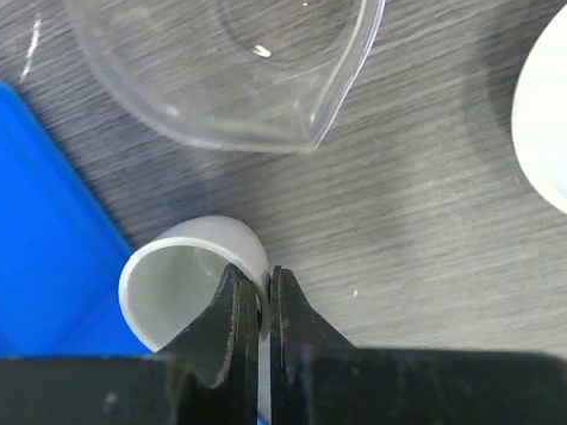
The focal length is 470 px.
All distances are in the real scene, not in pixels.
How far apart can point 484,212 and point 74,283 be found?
137 mm

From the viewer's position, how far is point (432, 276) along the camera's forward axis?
16.8 cm

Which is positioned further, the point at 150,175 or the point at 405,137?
the point at 150,175

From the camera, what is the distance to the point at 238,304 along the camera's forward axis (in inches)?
4.24

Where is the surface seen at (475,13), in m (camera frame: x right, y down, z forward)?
(0.055, -0.056, 0.134)

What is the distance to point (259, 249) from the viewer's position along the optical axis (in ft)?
0.509

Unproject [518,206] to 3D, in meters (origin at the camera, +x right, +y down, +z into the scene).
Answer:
(0.076, -0.002, 0.153)

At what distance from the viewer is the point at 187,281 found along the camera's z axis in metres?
0.166

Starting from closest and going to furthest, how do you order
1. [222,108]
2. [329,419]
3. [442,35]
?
1. [329,419]
2. [442,35]
3. [222,108]

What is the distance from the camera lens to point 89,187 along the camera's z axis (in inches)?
7.12

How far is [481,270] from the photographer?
164mm

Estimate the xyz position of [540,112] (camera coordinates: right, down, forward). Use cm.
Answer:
(6.7, -2.6, 12.3)

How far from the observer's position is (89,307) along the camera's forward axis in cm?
15.1

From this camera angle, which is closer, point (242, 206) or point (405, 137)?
point (405, 137)

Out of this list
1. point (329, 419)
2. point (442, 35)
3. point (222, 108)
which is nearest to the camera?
point (329, 419)

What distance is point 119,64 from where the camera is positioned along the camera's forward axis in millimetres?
159

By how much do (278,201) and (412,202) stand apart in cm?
4.6

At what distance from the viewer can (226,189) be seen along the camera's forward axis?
0.558 feet

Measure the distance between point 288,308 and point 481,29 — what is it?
9.8 centimetres

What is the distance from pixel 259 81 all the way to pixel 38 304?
97 millimetres
